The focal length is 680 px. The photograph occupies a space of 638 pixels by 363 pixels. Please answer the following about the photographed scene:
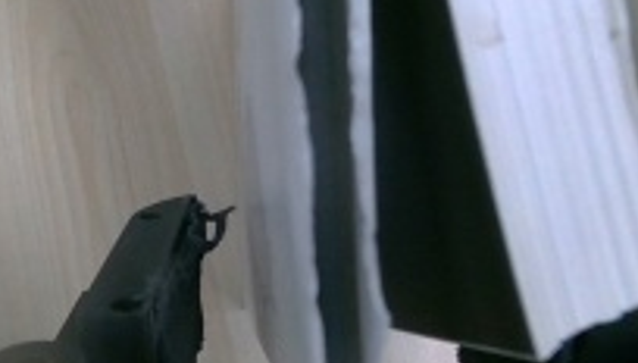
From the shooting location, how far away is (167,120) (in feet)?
0.851

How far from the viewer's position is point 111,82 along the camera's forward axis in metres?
0.259

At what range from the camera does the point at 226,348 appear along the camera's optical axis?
249 millimetres

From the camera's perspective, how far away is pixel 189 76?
263mm

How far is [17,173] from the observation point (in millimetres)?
250

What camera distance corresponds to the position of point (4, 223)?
0.247 meters

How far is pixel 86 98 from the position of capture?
0.257 meters

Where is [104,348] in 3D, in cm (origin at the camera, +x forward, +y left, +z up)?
(7.5, 2.4, -1.9)

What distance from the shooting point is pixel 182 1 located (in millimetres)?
267

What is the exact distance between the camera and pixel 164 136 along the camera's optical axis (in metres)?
0.258

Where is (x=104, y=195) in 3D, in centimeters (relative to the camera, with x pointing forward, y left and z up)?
(25.2, 8.1, -0.5)
